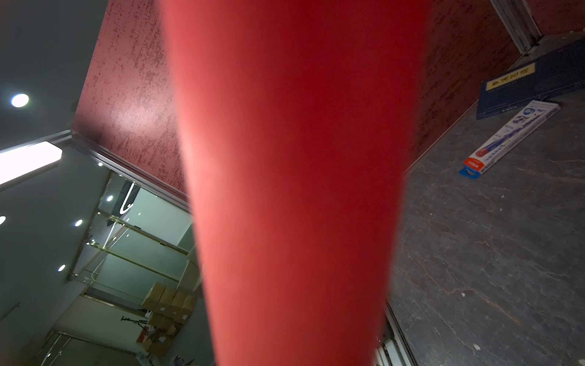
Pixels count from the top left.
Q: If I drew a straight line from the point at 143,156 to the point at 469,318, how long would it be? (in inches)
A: Approx. 36.6 inches
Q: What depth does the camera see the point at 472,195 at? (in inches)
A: Approx. 19.1 inches
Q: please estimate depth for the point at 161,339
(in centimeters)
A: Approx. 7.0 centimeters
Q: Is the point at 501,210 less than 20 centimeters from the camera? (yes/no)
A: No
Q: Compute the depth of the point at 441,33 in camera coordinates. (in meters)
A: Approx. 0.575 meters
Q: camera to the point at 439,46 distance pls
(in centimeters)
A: Approx. 58.9 centimeters
